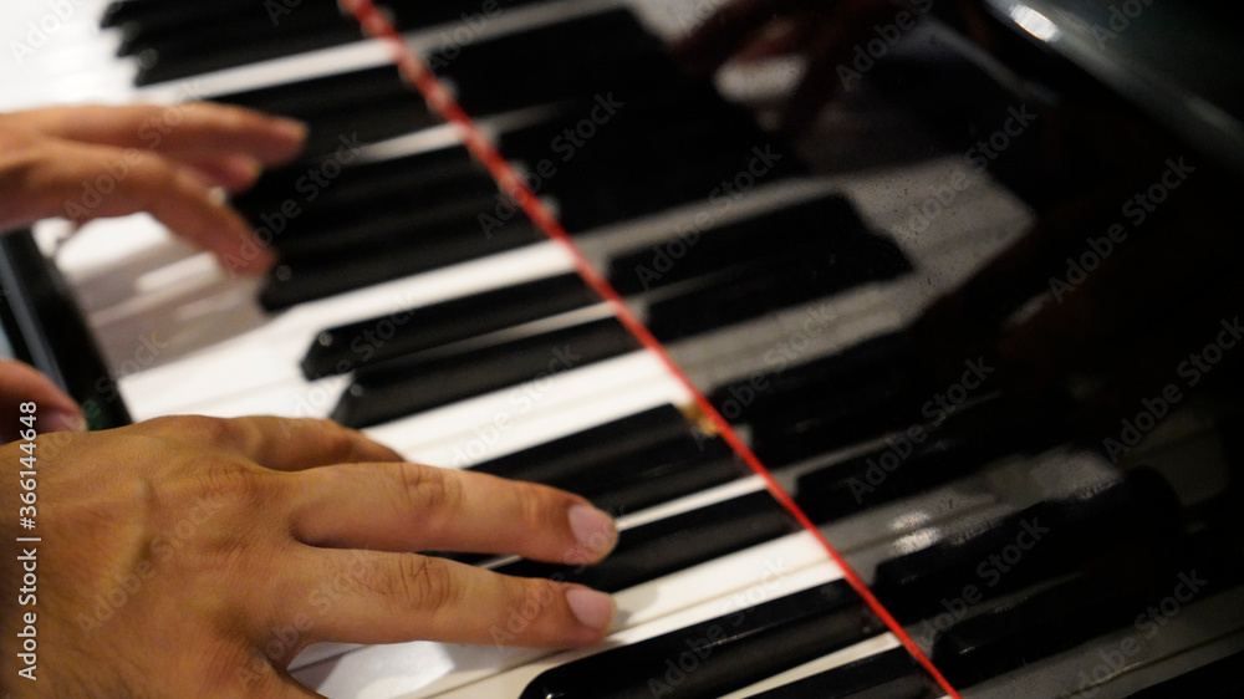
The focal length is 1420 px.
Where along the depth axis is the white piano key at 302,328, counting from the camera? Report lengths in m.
approximately 0.414 m
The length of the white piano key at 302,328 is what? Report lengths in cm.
approximately 13.5 cm
